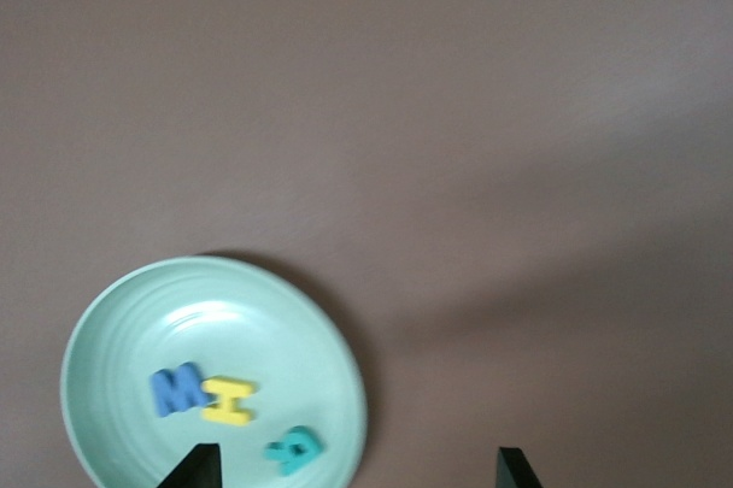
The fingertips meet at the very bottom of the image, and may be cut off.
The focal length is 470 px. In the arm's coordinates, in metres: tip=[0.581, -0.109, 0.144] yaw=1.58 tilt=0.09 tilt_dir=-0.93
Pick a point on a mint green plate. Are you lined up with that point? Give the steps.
Mint green plate: at (101, 350)
Going straight down, the gripper lands at: (391, 356)
Error right in the picture ≈ -0.194 m
Error up in the picture ≈ 0.008 m
Picture right, in the arm's axes = (cos(yaw), sin(yaw)) = (cos(1.58), sin(1.58)) = (-0.009, 1.000)
Picture up, in the arm's axes = (-sin(yaw), cos(yaw)) = (-1.000, -0.009)
Move = error right × picture right + error up × picture up = -0.194 × (-0.009, 1.000) + 0.008 × (-1.000, -0.009) = (-0.006, -0.194) m
Goal = tip + move = (0.581, -0.109) + (-0.006, -0.194) = (0.575, -0.303) m
Distance to move = √((-0.006)² + (-0.194)²) = 0.194 m
Lined up (within 0.02 m)? 0.194 ≥ 0.02, so no
